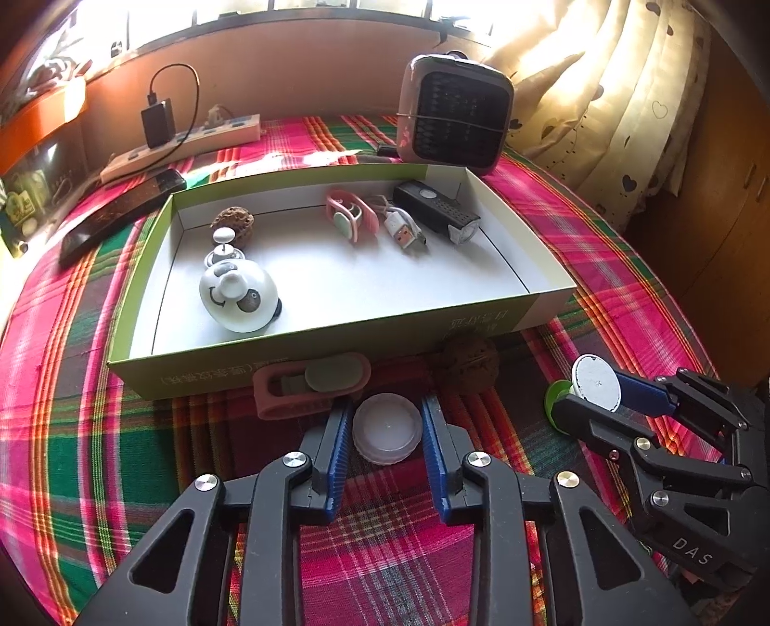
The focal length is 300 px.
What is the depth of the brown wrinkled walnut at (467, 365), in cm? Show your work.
Real span: about 2.8 cm
Edge pixels: (467, 332), (467, 394)
Span in the image = 394 - 332 = 62 px
Depth = focal length * real span / span in the image = 300 * 2.8 / 62 = 13.5 cm
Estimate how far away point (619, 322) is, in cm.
19.0
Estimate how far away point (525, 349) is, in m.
0.16
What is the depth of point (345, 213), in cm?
18.4
